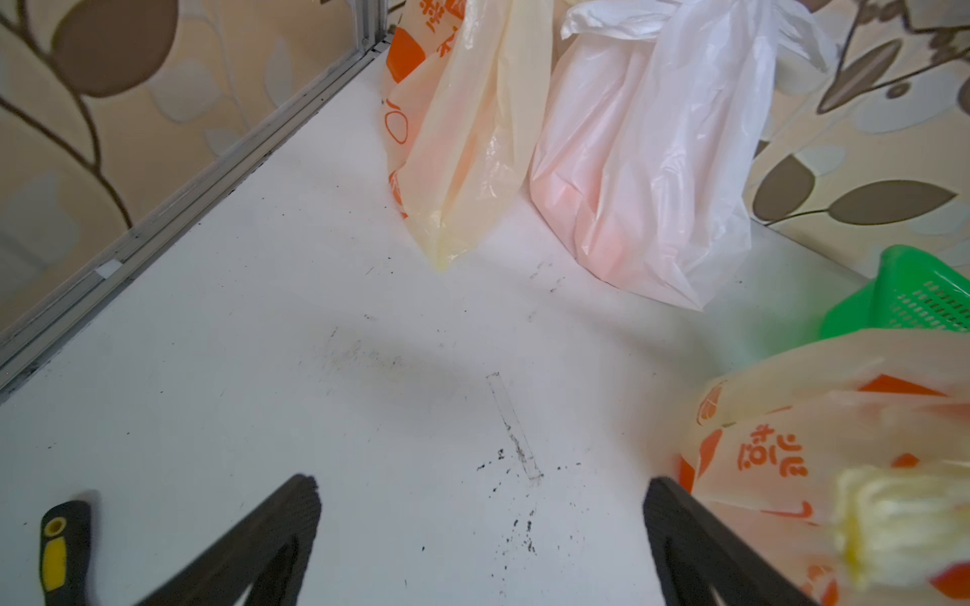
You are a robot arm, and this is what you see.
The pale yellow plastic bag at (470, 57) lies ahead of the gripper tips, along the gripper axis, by 0.225m.
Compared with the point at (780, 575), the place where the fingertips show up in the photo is higher.
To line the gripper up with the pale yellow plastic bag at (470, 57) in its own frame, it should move 0.010m left and 0.125m up.
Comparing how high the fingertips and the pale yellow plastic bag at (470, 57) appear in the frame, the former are lower.
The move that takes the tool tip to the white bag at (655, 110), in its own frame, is 0.145m right, 0.095m up and 0.261m forward.
